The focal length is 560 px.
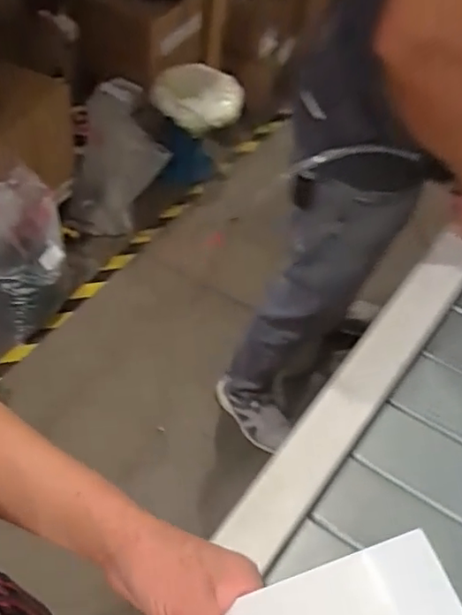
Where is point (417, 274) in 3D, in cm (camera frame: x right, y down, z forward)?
(26.4, -3.4, 93.6)

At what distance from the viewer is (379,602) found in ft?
0.801

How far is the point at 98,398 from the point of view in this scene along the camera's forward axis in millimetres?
1868

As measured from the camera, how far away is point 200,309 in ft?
6.467

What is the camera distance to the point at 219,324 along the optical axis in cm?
193.7

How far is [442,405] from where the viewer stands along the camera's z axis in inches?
30.87

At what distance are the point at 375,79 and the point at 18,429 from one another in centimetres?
66.1

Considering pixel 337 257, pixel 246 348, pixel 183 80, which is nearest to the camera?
pixel 337 257

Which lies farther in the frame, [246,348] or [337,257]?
[246,348]

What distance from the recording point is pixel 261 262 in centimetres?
188.0

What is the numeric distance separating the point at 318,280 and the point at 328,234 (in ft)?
0.304

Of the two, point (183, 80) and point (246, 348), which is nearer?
point (246, 348)

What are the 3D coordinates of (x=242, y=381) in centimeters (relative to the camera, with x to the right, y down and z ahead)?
(2.5, 19.6, 146.9)

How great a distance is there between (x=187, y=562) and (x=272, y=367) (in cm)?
106.8

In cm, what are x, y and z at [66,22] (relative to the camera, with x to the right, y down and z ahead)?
(-59.5, -96.0, 217.6)

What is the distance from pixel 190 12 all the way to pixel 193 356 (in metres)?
1.275

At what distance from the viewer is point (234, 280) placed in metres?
1.933

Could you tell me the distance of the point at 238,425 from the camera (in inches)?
61.16

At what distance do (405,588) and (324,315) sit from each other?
3.153ft

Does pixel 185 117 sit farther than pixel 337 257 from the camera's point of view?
Yes

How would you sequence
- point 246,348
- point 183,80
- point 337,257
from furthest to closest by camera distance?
point 183,80 → point 246,348 → point 337,257

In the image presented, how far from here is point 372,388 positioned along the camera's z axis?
0.753m

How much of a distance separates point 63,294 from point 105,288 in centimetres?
24.3
